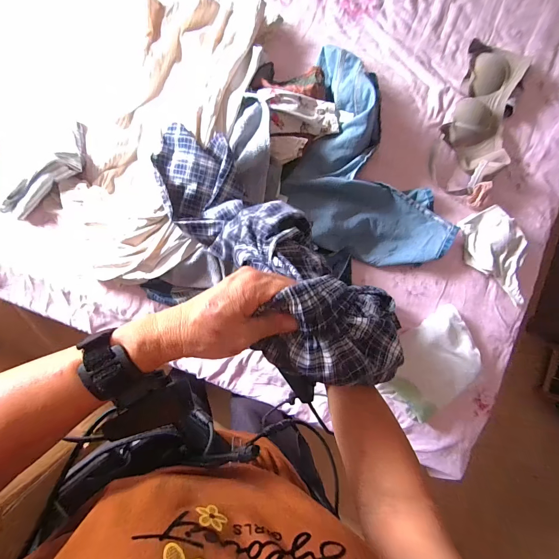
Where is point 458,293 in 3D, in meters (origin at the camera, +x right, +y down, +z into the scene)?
(0.460, 0.037, 0.768)

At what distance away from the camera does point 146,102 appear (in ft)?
2.30

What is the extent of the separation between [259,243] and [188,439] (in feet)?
0.78

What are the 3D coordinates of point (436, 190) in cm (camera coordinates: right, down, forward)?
(39.5, -22.5, 75.4)

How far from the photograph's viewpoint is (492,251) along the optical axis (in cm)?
72.6

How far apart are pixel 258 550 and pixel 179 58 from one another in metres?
0.91

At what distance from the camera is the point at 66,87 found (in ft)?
2.27

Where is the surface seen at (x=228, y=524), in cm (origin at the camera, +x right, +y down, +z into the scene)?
(-3.4, 16.5, 20.2)

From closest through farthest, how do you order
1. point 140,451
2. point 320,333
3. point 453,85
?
point 320,333, point 140,451, point 453,85

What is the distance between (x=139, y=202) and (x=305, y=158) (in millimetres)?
378

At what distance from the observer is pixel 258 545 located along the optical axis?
191 millimetres

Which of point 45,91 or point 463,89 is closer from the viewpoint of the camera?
point 45,91

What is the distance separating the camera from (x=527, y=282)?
2.665 ft

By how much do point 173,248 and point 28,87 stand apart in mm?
522

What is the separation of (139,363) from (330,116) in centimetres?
64.9

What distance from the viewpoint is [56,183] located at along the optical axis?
0.64 meters

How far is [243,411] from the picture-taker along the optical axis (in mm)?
633

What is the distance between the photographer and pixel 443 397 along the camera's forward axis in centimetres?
71.5

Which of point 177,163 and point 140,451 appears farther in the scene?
point 177,163

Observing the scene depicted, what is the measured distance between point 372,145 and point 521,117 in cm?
47.1

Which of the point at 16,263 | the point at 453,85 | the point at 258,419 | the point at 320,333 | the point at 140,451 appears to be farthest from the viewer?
the point at 453,85

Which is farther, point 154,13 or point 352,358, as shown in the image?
point 154,13

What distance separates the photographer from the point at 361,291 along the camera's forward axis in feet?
2.19
